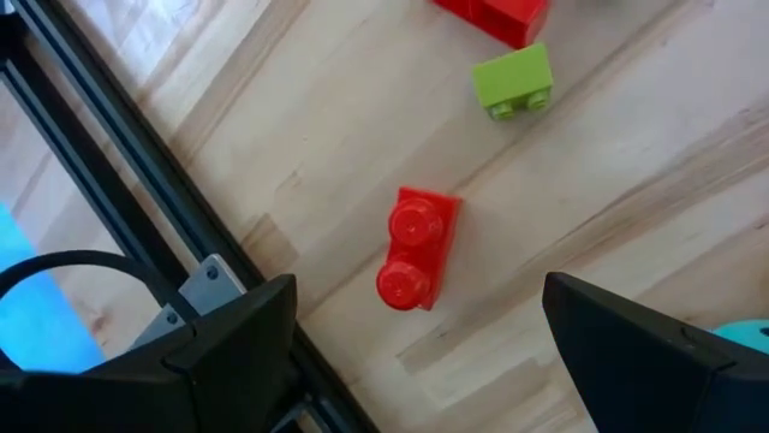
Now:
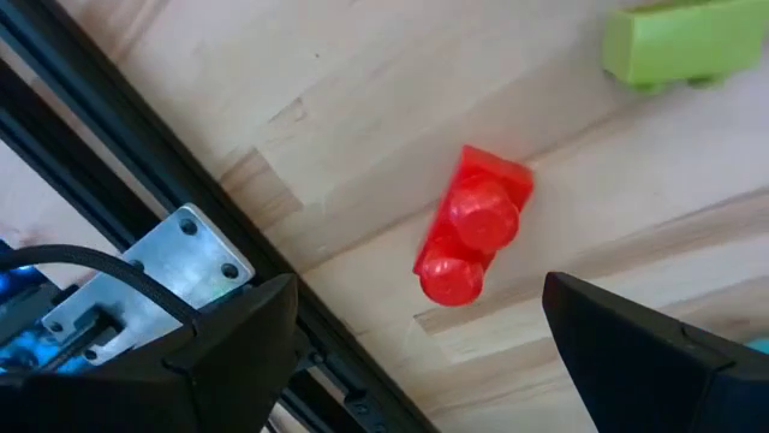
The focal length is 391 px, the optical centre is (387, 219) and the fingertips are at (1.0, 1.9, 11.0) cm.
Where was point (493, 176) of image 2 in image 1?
[420, 196]
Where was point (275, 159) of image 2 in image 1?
[280, 219]
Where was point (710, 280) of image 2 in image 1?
[641, 277]
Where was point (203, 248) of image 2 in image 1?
[222, 289]
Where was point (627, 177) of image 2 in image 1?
[534, 192]
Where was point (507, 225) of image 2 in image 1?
[432, 226]
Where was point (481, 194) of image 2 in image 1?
[407, 201]
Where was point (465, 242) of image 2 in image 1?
[400, 239]
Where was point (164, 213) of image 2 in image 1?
[196, 269]
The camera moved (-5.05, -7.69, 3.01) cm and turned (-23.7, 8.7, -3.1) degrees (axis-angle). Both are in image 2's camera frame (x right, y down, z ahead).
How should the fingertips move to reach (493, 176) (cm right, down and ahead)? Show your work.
Same point in image 1: (420, 196)
Lens distortion: small
With the camera's turn undone = (420, 196) rotated by (23.7, -8.7, 3.1) degrees = (366, 20)
Parallax in y = 20 - 176 = -156 px
Pixels from centre = 20 - 219 = -199 px
Depth = (focal length * move down - pixels from centre * move ahead) / parallax = (391 * (-7.69) - (-199) * 3.01) / (-156) = (-3006.79 - (-598.99)) / (-156) = -2407.8 / (-156) = 15.4 cm
Right of the camera = (x - centre x) * depth / focal length = (493 - 387) * 15.4 / 391 = 4.2 cm
Down from the camera = (y - centre y) * depth / focal length = (176 - 219) * 15.4 / 391 = -1.7 cm
Offset = (right, down, depth) - fingertips = (4.2, -1.7, 15.4) - (1.0, 1.9, 11.0) = (3.2, -3.6, 4.4) cm
Between the fingers? no
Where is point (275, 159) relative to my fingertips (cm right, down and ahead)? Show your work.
Same point in image 1: (280, 219)
Lens distortion: small
With the camera's turn undone = (280, 219) rotated by (23.7, -8.7, 3.1) degrees = (203, 33)
Parallax in y = 33 - 159 = -126 px
Pixels from centre = 33 - 219 = -186 px
Depth = (focal length * move down - pixels from centre * move ahead) / parallax = (391 * (-7.69) - (-186) * 3.01) / (-126) = (-3006.79 - (-559.86)) / (-126) = -2446.93 / (-126) = 19.4 cm
Right of the camera = (x - centre x) * depth / focal length = (275 - 387) * 19.4 / 391 = -5.6 cm
Down from the camera = (y - centre y) * depth / focal length = (159 - 219) * 19.4 / 391 = -3.0 cm
Offset = (right, down, depth) - fingertips = (-5.6, -3.0, 19.4) - (1.0, 1.9, 11.0) = (-6.6, -4.9, 8.4) cm
Between the fingers? no
